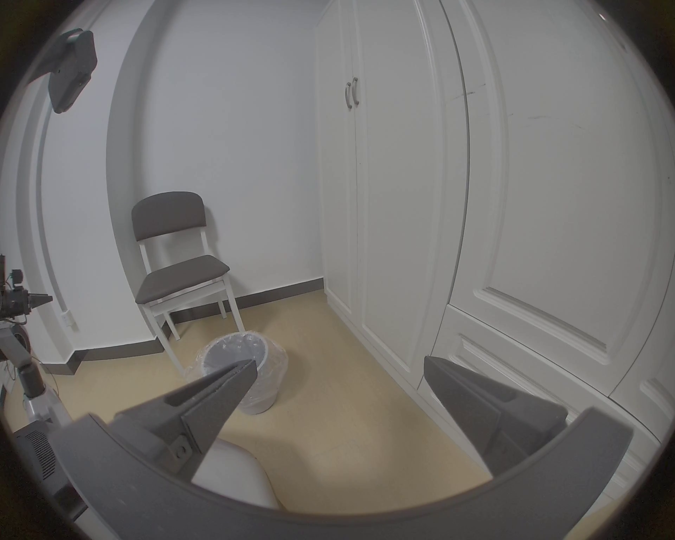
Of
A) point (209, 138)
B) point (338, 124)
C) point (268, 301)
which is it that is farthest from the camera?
point (268, 301)

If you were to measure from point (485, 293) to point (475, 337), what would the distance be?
101 millimetres

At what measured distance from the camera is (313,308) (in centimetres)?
117.2

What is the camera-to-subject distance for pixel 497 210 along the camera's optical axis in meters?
0.241

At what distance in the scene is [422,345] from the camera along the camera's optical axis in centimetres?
47.5

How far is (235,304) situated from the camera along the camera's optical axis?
2.431 feet

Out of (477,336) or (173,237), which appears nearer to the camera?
(477,336)

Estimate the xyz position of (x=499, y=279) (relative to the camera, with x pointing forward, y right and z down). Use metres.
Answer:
(0.263, 0.294, 0.015)

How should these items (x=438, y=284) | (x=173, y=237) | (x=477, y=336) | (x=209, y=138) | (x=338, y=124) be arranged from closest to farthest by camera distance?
1. (x=477, y=336)
2. (x=438, y=284)
3. (x=338, y=124)
4. (x=209, y=138)
5. (x=173, y=237)

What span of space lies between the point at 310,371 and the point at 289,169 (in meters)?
1.110

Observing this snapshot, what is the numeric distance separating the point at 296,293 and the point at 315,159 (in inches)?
36.84

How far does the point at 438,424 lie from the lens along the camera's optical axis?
455mm

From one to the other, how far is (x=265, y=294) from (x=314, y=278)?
37.4cm

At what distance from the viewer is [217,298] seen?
1.064 meters

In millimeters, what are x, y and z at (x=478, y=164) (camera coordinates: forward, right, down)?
(247, 254, -191)

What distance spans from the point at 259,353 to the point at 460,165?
2.534ft

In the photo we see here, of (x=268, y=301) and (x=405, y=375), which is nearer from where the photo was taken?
(x=405, y=375)

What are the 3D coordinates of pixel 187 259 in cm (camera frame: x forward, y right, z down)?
(90.3, -89.9, -7.0)

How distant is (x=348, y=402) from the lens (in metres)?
0.587

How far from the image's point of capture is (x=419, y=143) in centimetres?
34.4

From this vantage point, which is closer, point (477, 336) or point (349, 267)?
point (477, 336)

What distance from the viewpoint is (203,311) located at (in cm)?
103.2

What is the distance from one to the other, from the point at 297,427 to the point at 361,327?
482 mm
